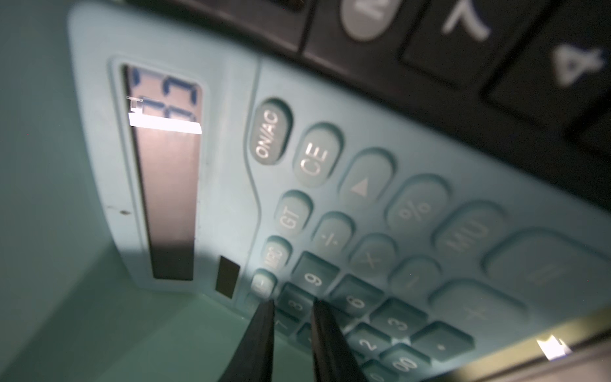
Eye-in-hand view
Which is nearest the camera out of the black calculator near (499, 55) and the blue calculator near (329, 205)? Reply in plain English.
It's the black calculator.
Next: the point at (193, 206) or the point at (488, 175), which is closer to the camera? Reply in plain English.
Closer: the point at (488, 175)
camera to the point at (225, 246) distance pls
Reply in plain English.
Roughly 9.3 cm from the viewpoint.
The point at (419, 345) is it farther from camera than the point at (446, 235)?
yes
